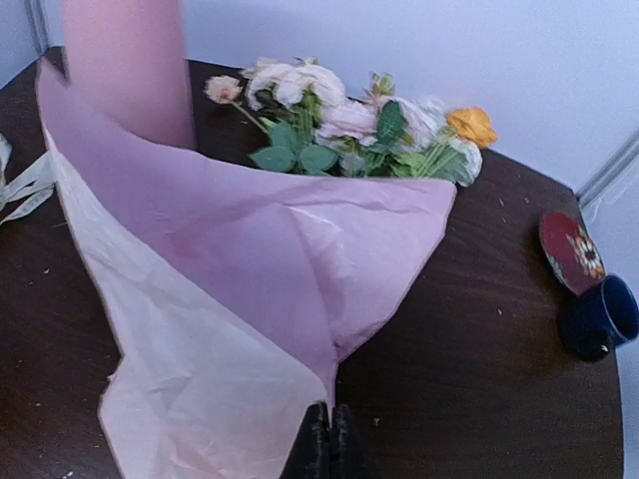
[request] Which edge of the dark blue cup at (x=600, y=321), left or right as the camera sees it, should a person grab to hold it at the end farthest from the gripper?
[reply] right
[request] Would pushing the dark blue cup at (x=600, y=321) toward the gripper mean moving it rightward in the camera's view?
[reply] no
